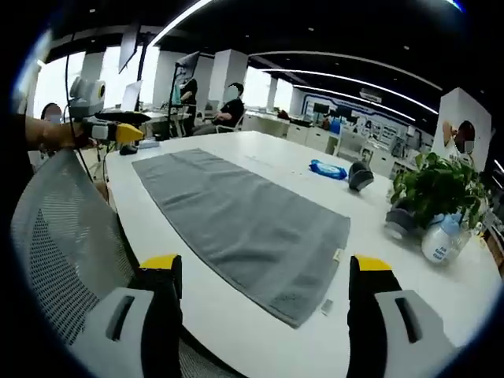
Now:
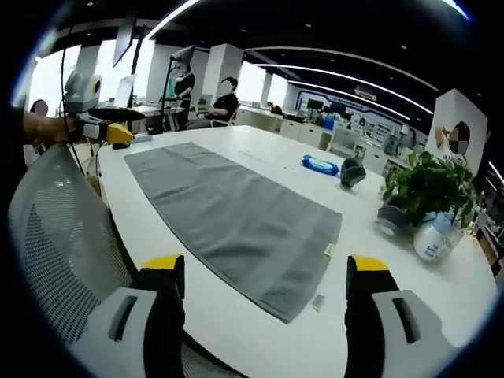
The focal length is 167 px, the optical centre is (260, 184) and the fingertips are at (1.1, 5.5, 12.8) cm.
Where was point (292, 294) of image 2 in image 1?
[301, 300]
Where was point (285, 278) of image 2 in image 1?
[295, 283]
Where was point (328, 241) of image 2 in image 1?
[337, 246]
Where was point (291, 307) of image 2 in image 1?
[300, 312]
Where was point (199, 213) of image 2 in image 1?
[208, 218]
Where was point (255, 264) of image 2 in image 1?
[266, 269]
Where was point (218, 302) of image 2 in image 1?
[227, 307]
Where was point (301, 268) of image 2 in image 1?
[311, 274]
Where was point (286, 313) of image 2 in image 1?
[295, 318]
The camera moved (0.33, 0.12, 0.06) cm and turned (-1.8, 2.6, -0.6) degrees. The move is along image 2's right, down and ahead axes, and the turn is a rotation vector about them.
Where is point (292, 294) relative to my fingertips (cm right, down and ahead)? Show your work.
Match in image 1: (301, 300)
Lens distortion: too large to triangulate
Depth ~ 20.8 cm
Right of the camera ~ 4.8 cm
Down from the camera ~ 16.6 cm
From the fingertips = (right, down, depth) - fingertips = (4.8, 16.6, 20.8) - (1.1, 5.5, 12.8) = (3.7, 11.1, 8.0) cm
Between the fingers? no
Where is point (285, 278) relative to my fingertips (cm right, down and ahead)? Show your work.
Match in image 1: (295, 283)
Lens distortion: too large to triangulate
Depth ~ 23.5 cm
Right of the camera ~ 3.9 cm
Down from the camera ~ 15.1 cm
From the fingertips = (right, down, depth) - fingertips = (3.9, 15.1, 23.5) - (1.1, 5.5, 12.8) = (2.8, 9.6, 10.7) cm
Between the fingers? no
